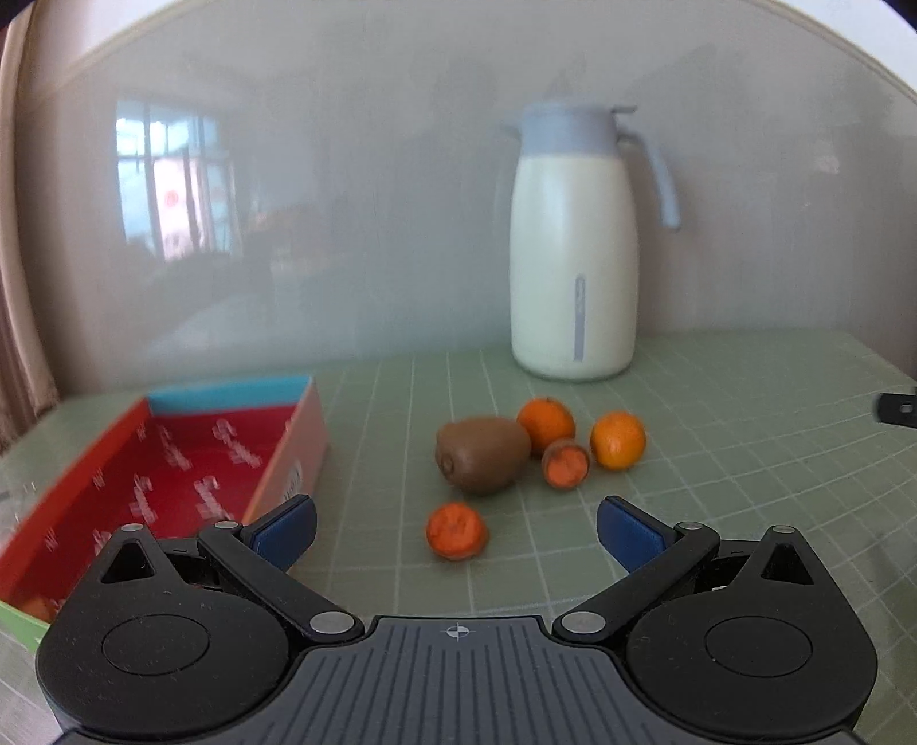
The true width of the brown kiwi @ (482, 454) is six centimetres.
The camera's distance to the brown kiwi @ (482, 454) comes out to twenty-five centimetres.
